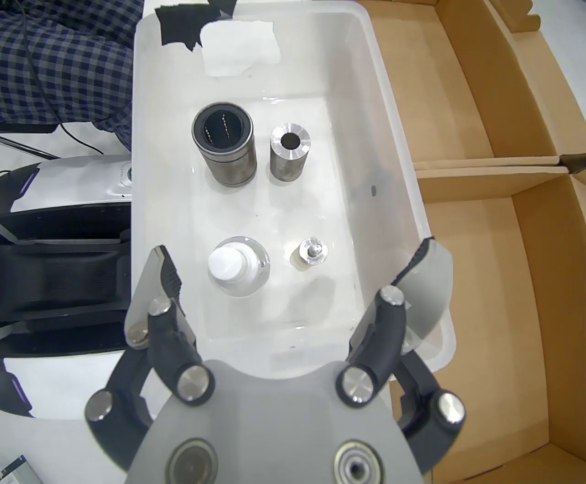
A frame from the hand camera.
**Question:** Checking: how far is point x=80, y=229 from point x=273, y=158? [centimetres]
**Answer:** about 60.2 cm

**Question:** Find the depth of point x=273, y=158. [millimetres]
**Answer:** about 219 mm

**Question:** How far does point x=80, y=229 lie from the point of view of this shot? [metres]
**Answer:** about 0.540 m

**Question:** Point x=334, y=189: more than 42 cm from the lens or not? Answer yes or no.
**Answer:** no

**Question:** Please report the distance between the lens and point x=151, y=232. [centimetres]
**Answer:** about 15.2 cm

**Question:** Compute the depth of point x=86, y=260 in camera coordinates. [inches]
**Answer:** about 20.0 in

